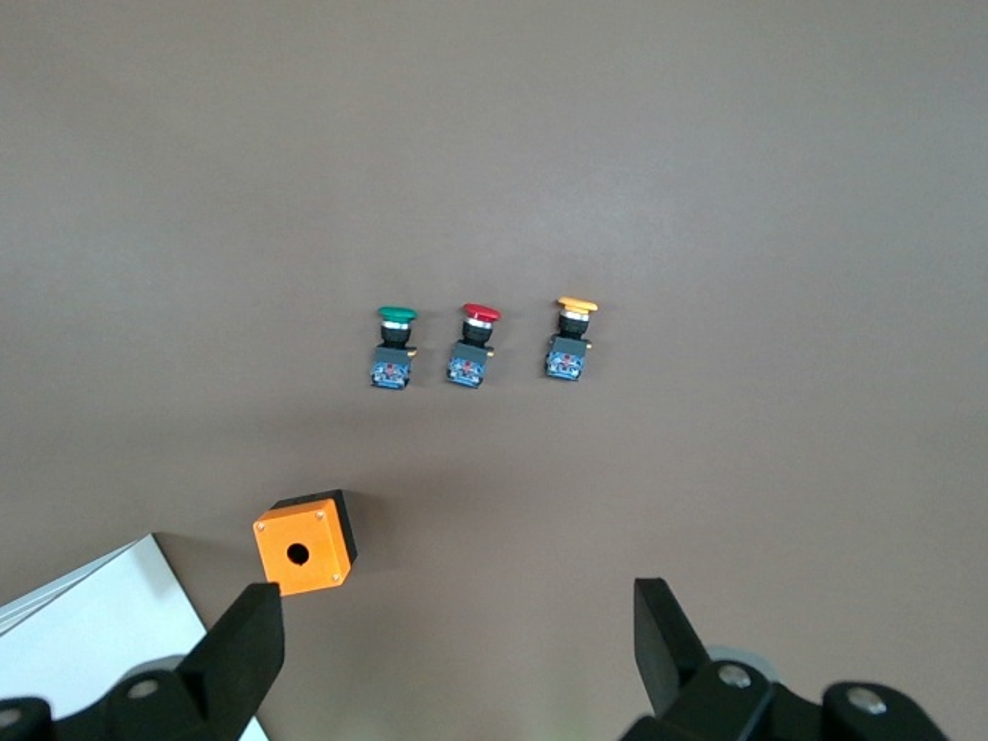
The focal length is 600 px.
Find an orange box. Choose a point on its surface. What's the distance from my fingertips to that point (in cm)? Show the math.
Where the fingertips would meet: pixel (458, 590), depth ≈ 16.4 cm
Orange box: pixel (306, 547), depth ≈ 58.3 cm
Forward = object depth - fingertip depth = 58.3 - 16.4 = 41.9 cm
Right of the fingertips ≈ -17.6 cm
Down from the fingertips ≈ 11.1 cm
Total distance = √(forward² + right² + down²) = √(41.9² + (-17.6)² + 11.1²) = 46.8 cm
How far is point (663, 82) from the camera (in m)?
0.572
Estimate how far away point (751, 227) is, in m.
0.591
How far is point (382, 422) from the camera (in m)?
0.621
